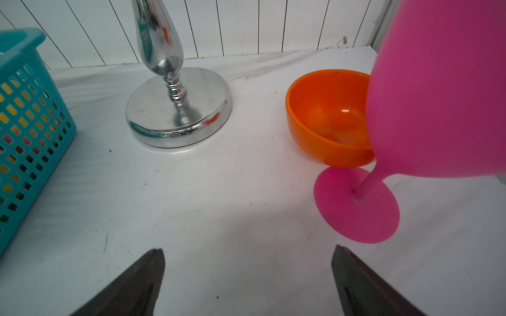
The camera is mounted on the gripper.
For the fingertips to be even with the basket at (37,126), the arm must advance 0.12 m.
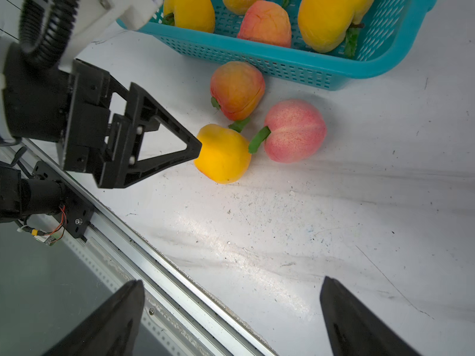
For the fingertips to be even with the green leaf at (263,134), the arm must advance 0.17 m.
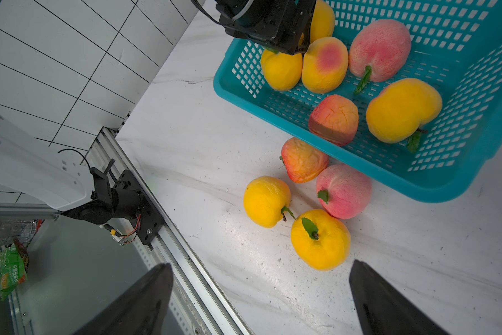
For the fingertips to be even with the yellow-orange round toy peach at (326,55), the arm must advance 0.27 m.
